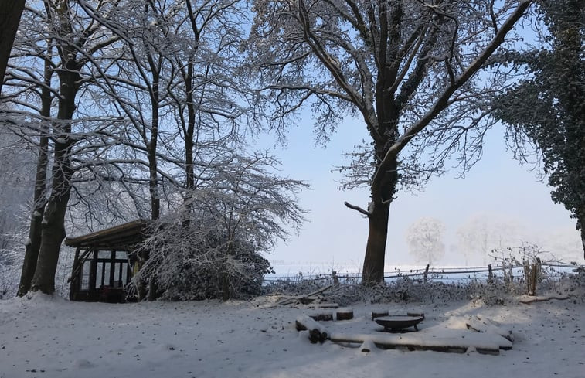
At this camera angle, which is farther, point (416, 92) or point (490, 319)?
point (416, 92)

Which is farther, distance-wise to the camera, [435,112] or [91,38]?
[91,38]

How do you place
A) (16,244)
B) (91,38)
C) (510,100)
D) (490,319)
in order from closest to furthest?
(490,319)
(510,100)
(91,38)
(16,244)

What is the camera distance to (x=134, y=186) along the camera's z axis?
17250 mm

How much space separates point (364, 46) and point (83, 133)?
9105 millimetres

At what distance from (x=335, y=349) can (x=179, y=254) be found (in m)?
7.16

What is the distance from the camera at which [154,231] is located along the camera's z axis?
12.2m

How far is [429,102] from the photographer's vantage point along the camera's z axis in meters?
13.2

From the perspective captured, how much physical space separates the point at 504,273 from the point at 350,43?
839 centimetres

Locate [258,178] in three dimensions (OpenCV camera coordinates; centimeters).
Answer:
(-104, -31, 1275)

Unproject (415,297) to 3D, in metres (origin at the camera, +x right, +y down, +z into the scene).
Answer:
(3.18, 2.82, 10.83)

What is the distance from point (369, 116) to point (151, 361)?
9671 mm

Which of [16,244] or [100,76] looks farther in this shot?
[16,244]

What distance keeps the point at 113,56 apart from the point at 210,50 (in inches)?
136

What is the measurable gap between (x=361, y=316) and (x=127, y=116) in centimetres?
1104

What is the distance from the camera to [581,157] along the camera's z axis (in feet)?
34.9

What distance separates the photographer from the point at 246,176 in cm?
1288

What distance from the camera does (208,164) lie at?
46.3 ft

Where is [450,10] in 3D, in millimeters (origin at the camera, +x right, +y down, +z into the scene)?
(3877, -4369, 10242)

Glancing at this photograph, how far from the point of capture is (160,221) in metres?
12.1

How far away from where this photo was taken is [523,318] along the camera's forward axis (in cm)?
812

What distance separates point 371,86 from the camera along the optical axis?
1384 cm

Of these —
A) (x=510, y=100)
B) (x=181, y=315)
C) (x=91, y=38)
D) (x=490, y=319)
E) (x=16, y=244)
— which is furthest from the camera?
(x=16, y=244)
